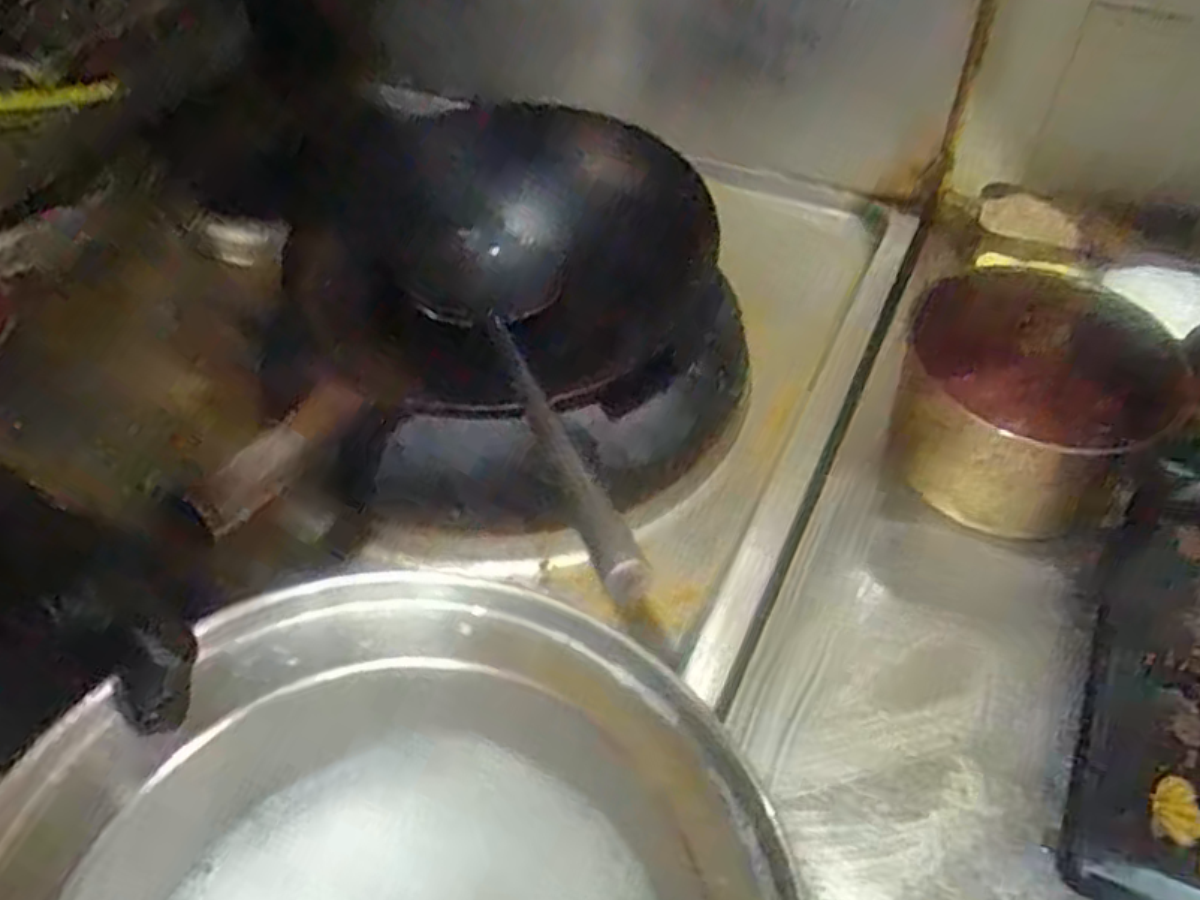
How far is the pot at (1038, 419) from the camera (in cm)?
68.5
